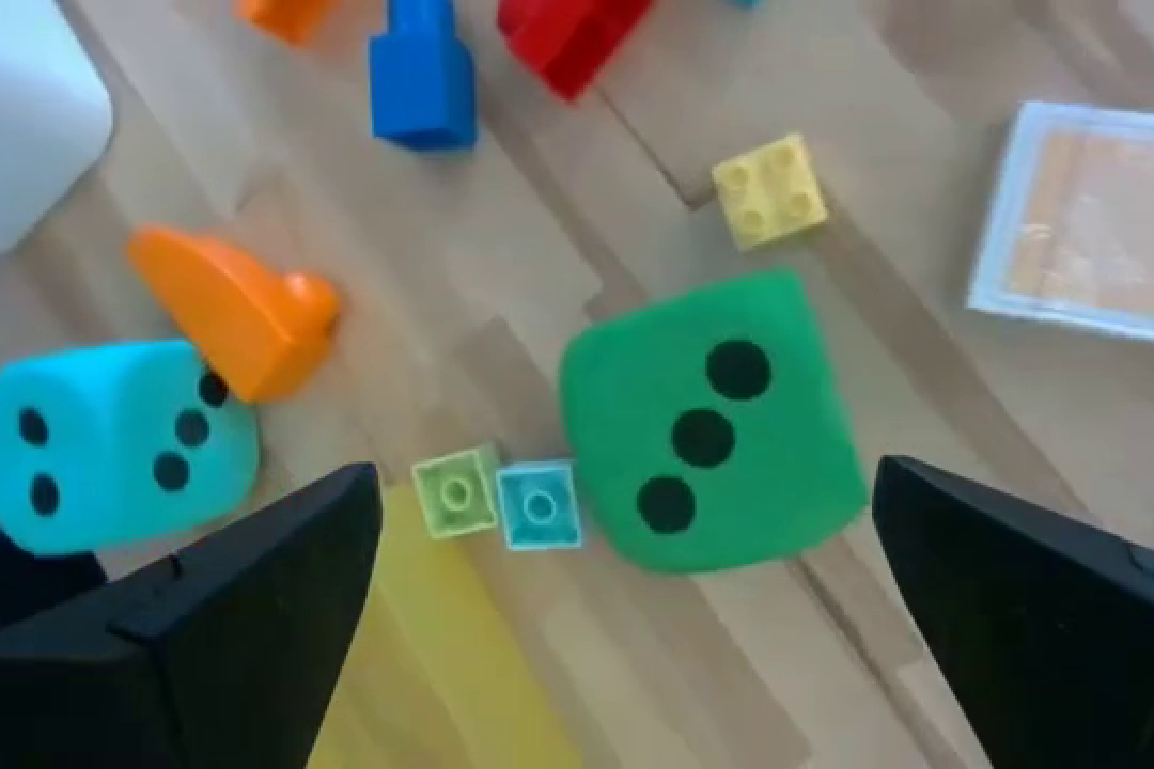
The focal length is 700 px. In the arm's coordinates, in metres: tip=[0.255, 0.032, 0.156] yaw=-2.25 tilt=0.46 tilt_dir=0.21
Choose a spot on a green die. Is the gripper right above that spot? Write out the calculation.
Green die: pixel (710, 428)
Going straight down, the gripper lands at: (730, 427)
Gap right in the image ≈ -0.006 m
Gap up in the image ≈ -0.001 m
Image right, in the arm's axes = (cos(yaw), sin(yaw)) = (cos(-2.25), sin(-2.25)) = (-0.628, -0.778)
Image up, in the arm's axes = (-sin(yaw), cos(yaw)) = (0.778, -0.628)
Move = gap right × image right + gap up × image up = -0.006 × (-0.628, -0.778) + (-0.001) × (0.778, -0.628) = (0.003, 0.005) m
Goal = tip + move = (0.255, 0.032) + (0.003, 0.005) = (0.258, 0.037) m
Distance to move = √(0.003² + 0.005²) = 0.006 m
Lined up (within 0.02 m)? 0.006 < 0.02, so yes
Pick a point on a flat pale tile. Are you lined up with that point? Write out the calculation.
Flat pale tile: pixel (1125, 225)
Going straight down, the gripper lands at: (730, 427)
Gap right in the image ≈ 0.108 m
Gap up in the image ≈ 0.059 m
Image right, in the arm's axes = (cos(yaw), sin(yaw)) = (cos(-2.25), sin(-2.25)) = (-0.628, -0.778)
Image up, in the arm's axes = (-sin(yaw), cos(yaw)) = (0.778, -0.628)
Move = gap right × image right + gap up × image up = 0.108 × (-0.628, -0.778) + 0.059 × (0.778, -0.628) = (-0.022, -0.121) m
Goal = tip + move = (0.255, 0.032) + (-0.022, -0.121) = (0.233, -0.089) m
Distance to move = √((-0.022)² + (-0.121)²) = 0.123 m
Lined up (within 0.02 m)? 0.123 ≥ 0.02, so no
